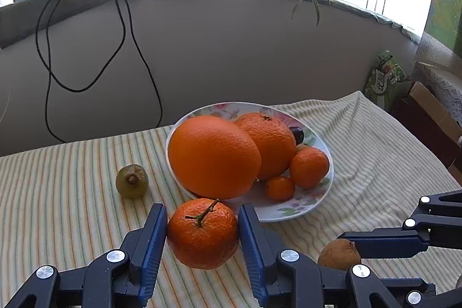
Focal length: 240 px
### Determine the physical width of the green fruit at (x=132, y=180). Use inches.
1.2 in

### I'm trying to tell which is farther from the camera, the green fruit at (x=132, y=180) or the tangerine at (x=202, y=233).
The green fruit

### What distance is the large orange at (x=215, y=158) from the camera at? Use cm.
16.9 cm

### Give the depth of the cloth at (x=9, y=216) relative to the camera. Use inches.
7.4 in

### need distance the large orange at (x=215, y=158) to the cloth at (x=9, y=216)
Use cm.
22.3 cm

